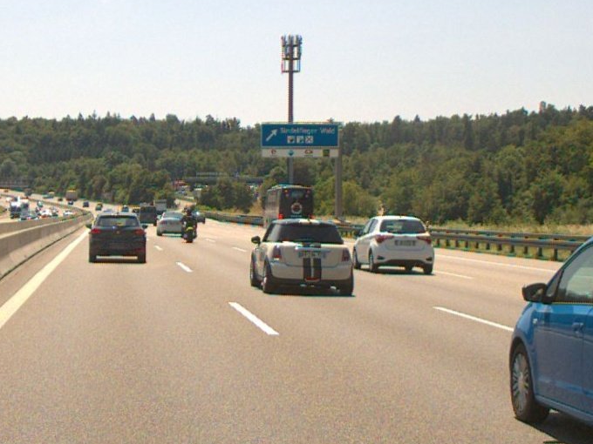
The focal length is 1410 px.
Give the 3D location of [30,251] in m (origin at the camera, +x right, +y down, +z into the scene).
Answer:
(-8.34, 0.87, 43.70)

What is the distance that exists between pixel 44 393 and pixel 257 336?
6048 mm

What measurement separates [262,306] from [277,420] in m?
12.5

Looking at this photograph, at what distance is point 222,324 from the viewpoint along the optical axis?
1940 cm

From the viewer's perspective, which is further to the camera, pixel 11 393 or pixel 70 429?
pixel 11 393

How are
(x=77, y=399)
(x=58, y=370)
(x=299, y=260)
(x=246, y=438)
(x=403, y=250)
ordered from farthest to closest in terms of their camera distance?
(x=403, y=250), (x=299, y=260), (x=58, y=370), (x=77, y=399), (x=246, y=438)

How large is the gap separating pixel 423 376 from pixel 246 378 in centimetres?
167

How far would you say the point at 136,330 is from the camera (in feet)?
59.6

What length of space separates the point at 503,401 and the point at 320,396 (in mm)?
1520

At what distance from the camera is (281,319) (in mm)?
20312

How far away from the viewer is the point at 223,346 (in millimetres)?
16169

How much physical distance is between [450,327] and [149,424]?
9852 millimetres

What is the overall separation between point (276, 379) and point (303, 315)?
796 centimetres

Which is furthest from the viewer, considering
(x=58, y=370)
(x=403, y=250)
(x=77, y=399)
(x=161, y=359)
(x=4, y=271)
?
(x=403, y=250)

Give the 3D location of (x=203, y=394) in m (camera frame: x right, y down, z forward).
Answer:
(-0.79, 1.39, 11.89)

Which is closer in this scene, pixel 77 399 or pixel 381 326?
pixel 77 399

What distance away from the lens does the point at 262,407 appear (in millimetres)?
11159

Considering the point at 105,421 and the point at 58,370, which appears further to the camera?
the point at 58,370

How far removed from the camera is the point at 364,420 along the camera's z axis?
34.7ft

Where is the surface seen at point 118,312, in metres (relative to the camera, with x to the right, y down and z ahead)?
(-2.72, 1.32, 21.34)

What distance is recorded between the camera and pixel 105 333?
1767 cm

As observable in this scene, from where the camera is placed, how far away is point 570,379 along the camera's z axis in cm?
1007

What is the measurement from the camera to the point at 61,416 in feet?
34.2
